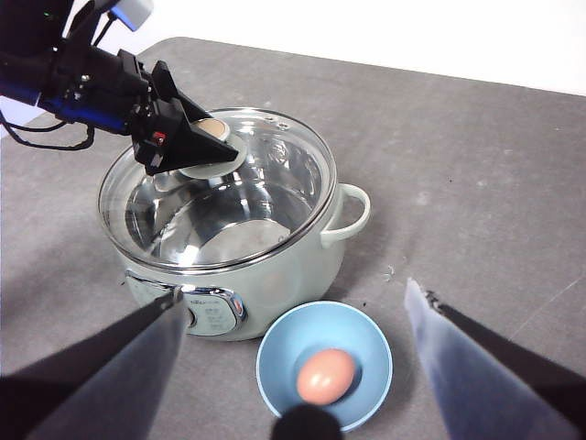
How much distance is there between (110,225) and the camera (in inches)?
15.65

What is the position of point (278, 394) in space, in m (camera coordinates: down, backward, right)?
(0.161, -0.379, -0.020)

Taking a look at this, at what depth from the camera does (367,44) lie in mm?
809

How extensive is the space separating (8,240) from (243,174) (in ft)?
1.21

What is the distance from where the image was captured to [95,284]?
1.707 feet

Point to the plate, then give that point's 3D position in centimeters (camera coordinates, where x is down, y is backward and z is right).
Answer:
(276, 352), at (12.8, -39.7, -2.3)

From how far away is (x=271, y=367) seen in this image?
0.39 metres

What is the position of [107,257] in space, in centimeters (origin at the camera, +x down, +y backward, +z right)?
(5.1, -55.1, -25.6)

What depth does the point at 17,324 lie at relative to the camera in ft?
1.61

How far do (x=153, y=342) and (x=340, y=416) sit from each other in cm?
30.9

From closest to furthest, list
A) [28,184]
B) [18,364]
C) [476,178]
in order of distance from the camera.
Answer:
1. [18,364]
2. [476,178]
3. [28,184]

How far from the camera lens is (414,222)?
0.54m

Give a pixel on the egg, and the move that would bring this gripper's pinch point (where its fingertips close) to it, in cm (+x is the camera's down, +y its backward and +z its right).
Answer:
(327, 376), offset (11.6, -24.0, 2.4)

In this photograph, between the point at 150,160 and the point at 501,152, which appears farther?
the point at 501,152

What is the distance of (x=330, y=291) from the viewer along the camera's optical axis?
18.82 inches

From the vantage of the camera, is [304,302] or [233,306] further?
[304,302]

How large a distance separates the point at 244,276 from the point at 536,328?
30.0 centimetres

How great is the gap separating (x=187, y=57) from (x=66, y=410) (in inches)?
39.05

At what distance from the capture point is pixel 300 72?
842 mm
